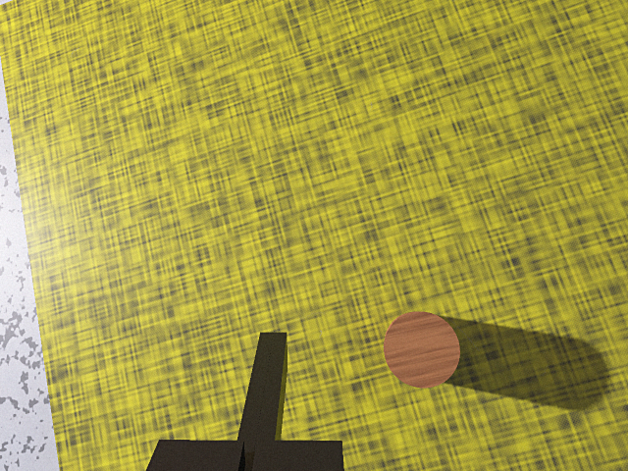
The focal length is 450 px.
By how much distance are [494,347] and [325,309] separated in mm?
60

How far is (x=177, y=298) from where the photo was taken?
0.177m

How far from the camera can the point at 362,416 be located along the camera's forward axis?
0.158 metres

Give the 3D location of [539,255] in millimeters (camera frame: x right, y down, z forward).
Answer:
(79, 7, 157)

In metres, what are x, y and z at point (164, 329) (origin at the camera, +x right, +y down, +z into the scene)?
(-0.058, 0.037, 0.175)

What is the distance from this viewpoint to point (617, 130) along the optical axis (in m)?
0.160

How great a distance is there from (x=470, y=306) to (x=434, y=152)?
5.8 centimetres

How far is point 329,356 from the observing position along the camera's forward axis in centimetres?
16.3

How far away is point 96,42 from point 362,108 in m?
0.126

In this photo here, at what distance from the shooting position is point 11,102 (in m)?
0.205

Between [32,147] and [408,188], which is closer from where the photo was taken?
[408,188]

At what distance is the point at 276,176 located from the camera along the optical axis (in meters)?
0.178

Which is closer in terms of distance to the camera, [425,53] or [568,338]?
[568,338]

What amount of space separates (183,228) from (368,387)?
0.094 m

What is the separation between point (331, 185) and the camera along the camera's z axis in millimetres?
174

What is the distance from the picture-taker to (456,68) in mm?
174

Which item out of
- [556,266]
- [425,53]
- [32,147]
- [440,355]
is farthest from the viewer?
[32,147]
